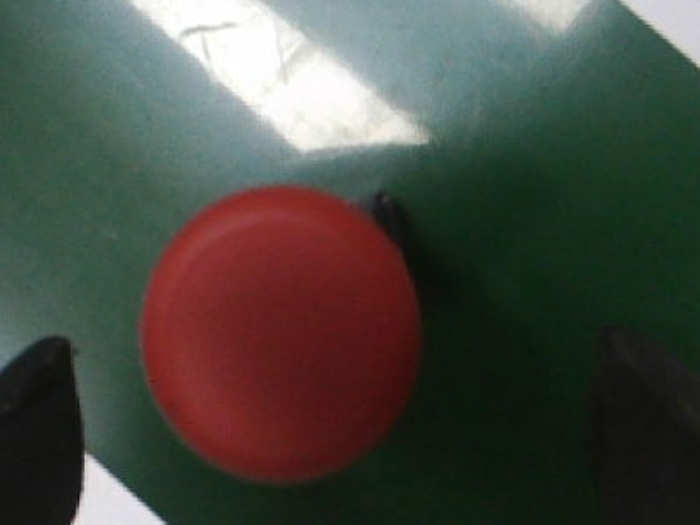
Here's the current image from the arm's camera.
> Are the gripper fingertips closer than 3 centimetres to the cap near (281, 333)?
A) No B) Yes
B
